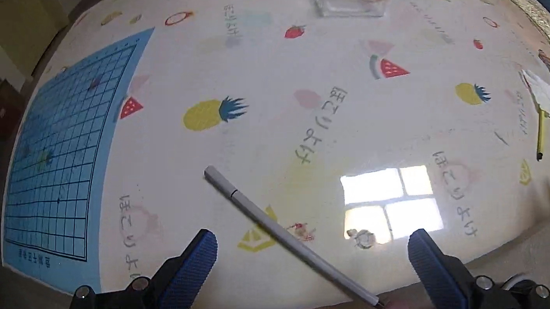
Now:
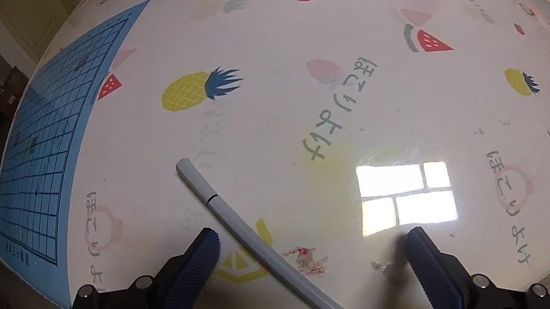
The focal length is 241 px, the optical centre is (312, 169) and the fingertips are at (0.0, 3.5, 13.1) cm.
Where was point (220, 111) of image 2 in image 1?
[233, 131]
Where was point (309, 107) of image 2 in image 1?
[297, 127]
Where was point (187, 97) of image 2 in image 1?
[205, 119]
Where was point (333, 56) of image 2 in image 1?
[314, 87]
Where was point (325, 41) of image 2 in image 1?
[308, 74]
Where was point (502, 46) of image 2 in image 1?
[457, 64]
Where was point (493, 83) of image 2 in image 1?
[443, 98]
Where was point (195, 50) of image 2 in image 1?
[206, 80]
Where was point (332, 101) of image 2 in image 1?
[314, 122]
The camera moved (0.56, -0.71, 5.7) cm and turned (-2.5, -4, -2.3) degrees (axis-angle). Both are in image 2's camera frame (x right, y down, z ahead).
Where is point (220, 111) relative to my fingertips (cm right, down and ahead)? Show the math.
Same point in image 1: (233, 131)
Lens distortion: too large to triangulate
Estimated depth ≈ 13.6 cm
Right of the camera ≈ -5.6 cm
Down from the camera ≈ -3.5 cm
From the fingertips = (right, down, depth) - fingertips = (-5.6, -3.5, 13.6) - (0.0, 3.5, 13.1) = (-5.6, -7.0, 0.5) cm
Between the fingers? no
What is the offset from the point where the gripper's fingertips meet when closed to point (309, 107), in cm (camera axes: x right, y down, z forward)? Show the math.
Same point in image 1: (297, 127)
Lens distortion: small
Corrected for the turn = (297, 127) rotated by (2.5, 4, 2.3) degrees = (316, 116)
Disparity in y = 116 - 107 = 9 px, too small to triangulate
Estimated depth ≈ 13.6 cm
Right of the camera = (x - centre x) × depth / focal length = (309 - 312) × 13.6 / 241 = -0.2 cm
Down from the camera = (y - centre y) × depth / focal length = (107 - 169) × 13.6 / 241 = -3.5 cm
From the fingertips = (right, down, depth) - fingertips = (-0.2, -3.5, 13.6) - (0.0, 3.5, 13.1) = (-0.2, -7.0, 0.5) cm
Between the fingers? no
